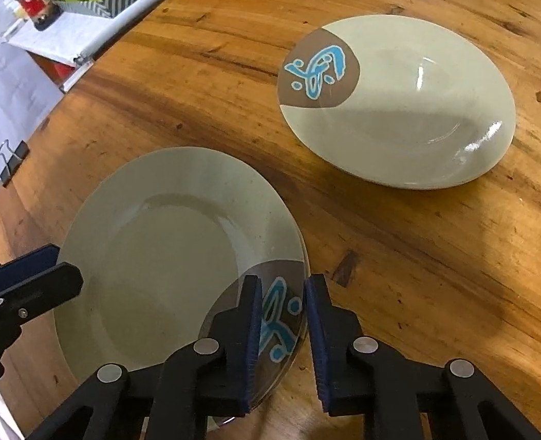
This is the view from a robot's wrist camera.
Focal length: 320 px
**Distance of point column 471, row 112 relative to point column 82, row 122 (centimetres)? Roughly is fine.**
31

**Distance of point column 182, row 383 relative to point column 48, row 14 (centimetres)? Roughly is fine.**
72

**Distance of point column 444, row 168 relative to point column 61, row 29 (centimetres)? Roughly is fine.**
62

